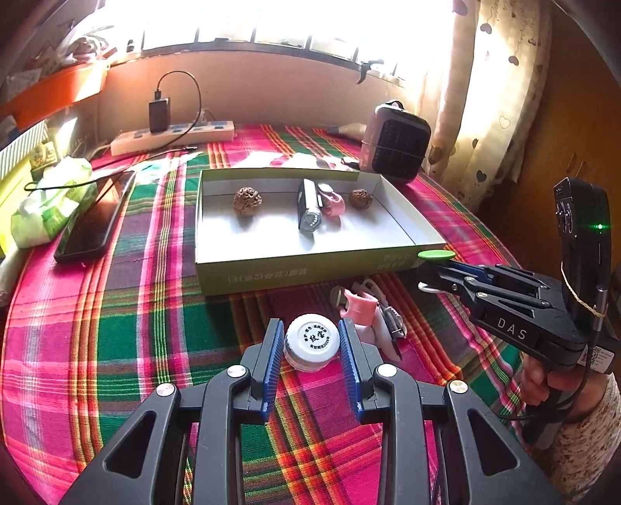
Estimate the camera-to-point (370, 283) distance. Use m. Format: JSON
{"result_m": 0.21}

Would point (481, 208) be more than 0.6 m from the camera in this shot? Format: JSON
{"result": true}

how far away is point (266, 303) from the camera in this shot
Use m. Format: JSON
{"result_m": 0.18}

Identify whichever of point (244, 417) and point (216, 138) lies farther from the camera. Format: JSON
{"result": "point (216, 138)"}

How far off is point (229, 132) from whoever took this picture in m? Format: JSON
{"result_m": 0.38}

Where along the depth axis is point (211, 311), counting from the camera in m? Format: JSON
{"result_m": 0.16}

